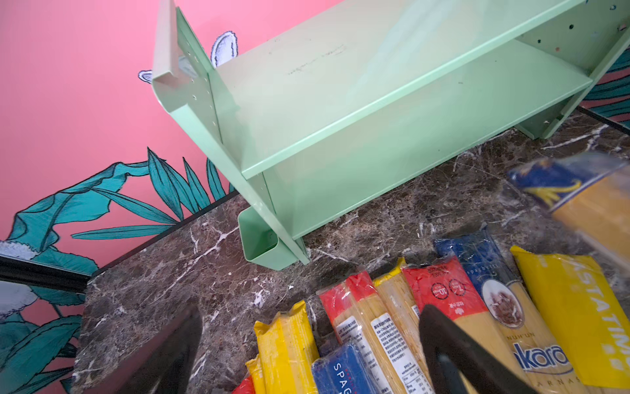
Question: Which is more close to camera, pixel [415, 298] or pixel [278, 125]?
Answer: pixel [278, 125]

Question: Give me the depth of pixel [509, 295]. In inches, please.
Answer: 11.5 inches

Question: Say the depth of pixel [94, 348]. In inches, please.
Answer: 17.7 inches

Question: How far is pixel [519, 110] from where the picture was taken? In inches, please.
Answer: 12.7 inches

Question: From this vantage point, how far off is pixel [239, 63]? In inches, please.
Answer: 11.5 inches

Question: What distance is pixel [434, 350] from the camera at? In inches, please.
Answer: 3.4 inches

